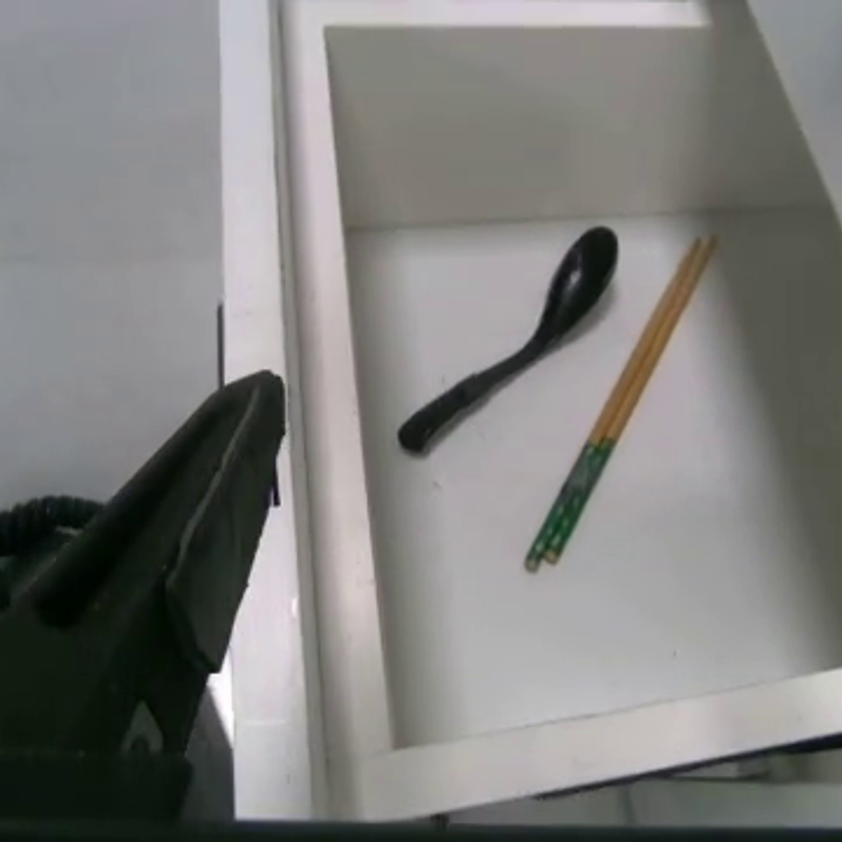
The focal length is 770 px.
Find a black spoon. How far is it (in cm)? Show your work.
Position in the image: (578, 284)
Edges: (415, 452), (616, 240)
Apparent span = sqrt((616 - 415)**2 + (452 - 240)**2) = 292 px
Real span ~ 16.4 cm
Distance = focal length * real span / apparent span = 770 * 16.4 / 292 = 43.2 cm
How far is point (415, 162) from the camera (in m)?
0.405
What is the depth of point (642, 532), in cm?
39.0
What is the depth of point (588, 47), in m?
0.359
